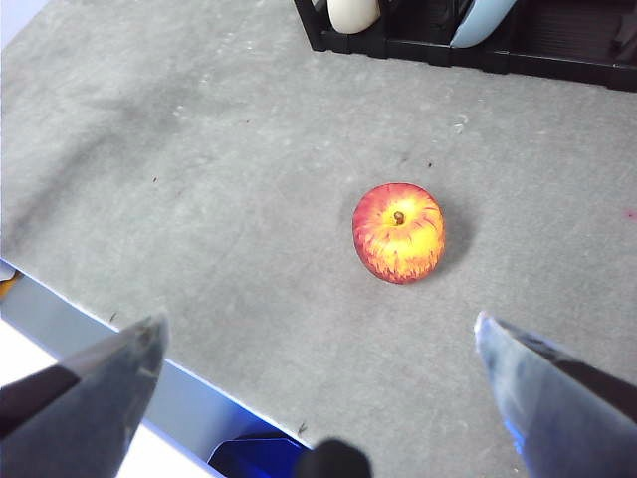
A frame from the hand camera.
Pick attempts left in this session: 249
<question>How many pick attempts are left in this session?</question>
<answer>There are 249 pick attempts left in this session.</answer>
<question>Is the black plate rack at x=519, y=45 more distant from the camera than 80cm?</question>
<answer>no</answer>
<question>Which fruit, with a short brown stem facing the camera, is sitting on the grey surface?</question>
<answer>An apple</answer>
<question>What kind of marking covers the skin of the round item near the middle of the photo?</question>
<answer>Its skin has red streaks and blotches over yellow.</answer>
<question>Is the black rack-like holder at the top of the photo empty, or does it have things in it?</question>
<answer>It has things in it.</answer>
